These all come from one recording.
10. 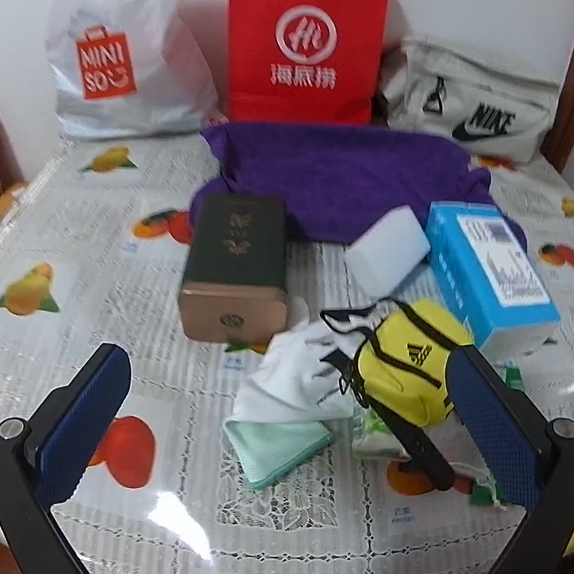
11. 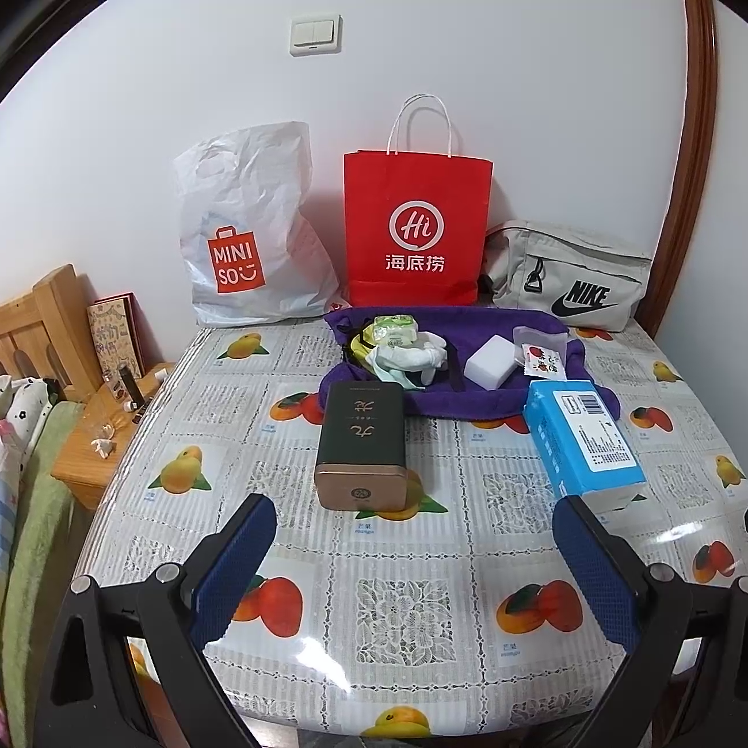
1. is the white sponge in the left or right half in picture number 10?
Right.
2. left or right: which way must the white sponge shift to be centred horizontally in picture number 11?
Left.
